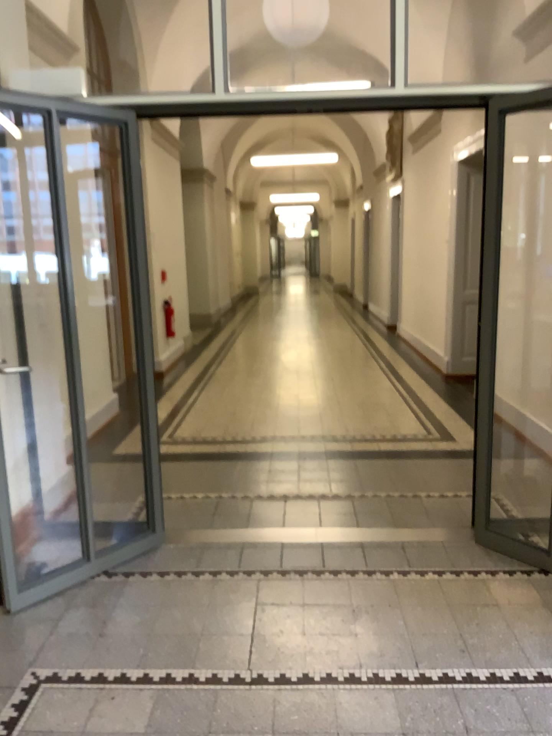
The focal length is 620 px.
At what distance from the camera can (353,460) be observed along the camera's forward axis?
14.5ft

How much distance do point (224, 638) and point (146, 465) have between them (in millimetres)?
971

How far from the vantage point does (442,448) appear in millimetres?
4547

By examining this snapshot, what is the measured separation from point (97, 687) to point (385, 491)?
2.15 m

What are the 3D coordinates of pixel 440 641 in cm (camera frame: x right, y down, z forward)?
(63, 107, 235)

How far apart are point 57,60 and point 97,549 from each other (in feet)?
11.0

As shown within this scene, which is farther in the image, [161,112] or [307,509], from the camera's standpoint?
[307,509]

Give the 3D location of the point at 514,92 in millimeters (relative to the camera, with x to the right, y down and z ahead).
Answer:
(1034, -1155, 2660)

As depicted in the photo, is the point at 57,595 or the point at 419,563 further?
the point at 419,563

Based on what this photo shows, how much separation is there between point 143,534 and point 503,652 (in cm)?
176

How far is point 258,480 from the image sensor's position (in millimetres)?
4090

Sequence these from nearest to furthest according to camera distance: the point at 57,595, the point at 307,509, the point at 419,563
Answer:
the point at 57,595 < the point at 419,563 < the point at 307,509

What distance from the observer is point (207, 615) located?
2.56 metres

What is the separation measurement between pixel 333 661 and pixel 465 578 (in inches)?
33.8

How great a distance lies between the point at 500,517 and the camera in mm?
3373

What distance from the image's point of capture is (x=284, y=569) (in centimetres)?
291

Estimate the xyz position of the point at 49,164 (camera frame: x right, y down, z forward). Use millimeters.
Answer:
(-1013, -879, 2766)

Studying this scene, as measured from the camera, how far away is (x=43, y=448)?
136 inches

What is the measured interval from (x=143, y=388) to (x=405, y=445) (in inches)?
92.6

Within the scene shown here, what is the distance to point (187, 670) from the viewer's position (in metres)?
2.23

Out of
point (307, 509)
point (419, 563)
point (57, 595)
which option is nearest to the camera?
point (57, 595)

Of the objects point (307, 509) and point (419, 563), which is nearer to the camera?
point (419, 563)

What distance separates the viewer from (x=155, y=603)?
8.71 feet
